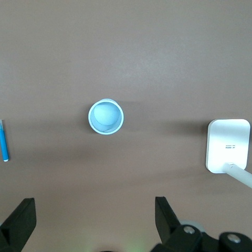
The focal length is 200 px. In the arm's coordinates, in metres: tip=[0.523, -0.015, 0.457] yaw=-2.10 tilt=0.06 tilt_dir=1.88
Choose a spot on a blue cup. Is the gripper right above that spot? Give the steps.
Blue cup: pixel (106, 117)
Spot straight below the gripper: (110, 122)
Error right in the image ≈ -0.012 m
Error up in the image ≈ 0.014 m
Image right, in the arm's axes = (cos(yaw), sin(yaw)) = (cos(-2.10), sin(-2.10)) = (-0.505, -0.863)
Image up, in the arm's axes = (-sin(yaw), cos(yaw)) = (0.863, -0.505)
Move = error right · image right + error up · image up = -0.012 · (-0.505, -0.863) + 0.014 · (0.863, -0.505) = (0.018, 0.003) m
Goal = tip + move = (0.523, -0.015) + (0.018, 0.003) = (0.541, -0.012) m
Length of the move = √(0.018² + 0.003²) = 0.018 m
Lined up (within 0.02 m)? 0.018 < 0.02, so yes
